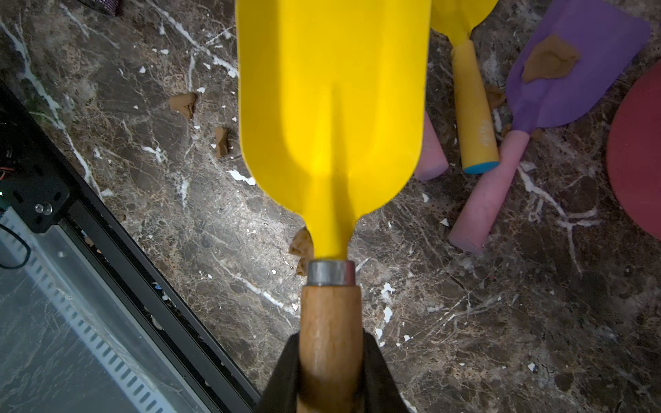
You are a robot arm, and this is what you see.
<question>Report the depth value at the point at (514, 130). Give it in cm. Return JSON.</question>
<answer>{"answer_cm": 19.6}</answer>
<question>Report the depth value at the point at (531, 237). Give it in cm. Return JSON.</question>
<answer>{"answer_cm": 20.9}</answer>
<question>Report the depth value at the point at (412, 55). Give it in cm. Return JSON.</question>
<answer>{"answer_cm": 8.7}</answer>
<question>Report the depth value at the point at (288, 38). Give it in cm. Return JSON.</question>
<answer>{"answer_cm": 8.8}</answer>
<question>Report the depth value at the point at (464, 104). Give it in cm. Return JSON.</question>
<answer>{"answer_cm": 18.9}</answer>
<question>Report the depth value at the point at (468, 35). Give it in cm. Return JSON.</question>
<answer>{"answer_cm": 19.7}</answer>
